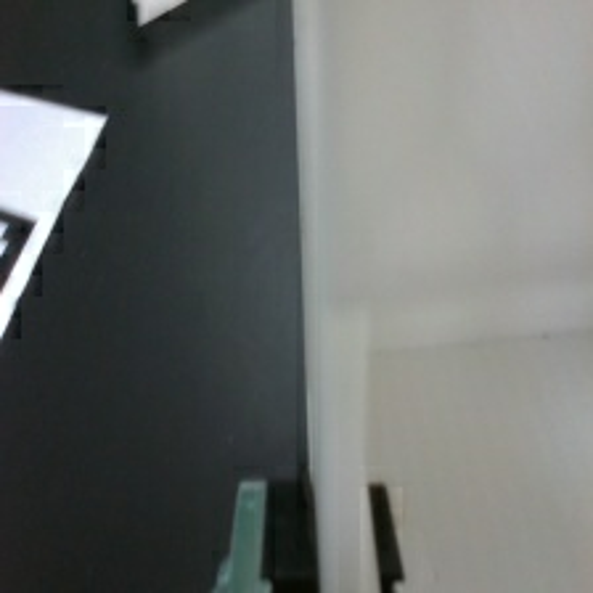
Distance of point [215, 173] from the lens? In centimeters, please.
22.2 cm.

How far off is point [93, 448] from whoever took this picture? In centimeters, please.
Estimated at 17.7 cm.

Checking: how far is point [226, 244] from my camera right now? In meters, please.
Close to 0.204 m.

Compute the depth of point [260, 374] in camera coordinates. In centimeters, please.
Close to 17.7 cm.

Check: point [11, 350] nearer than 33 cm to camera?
yep

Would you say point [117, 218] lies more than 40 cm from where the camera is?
nope

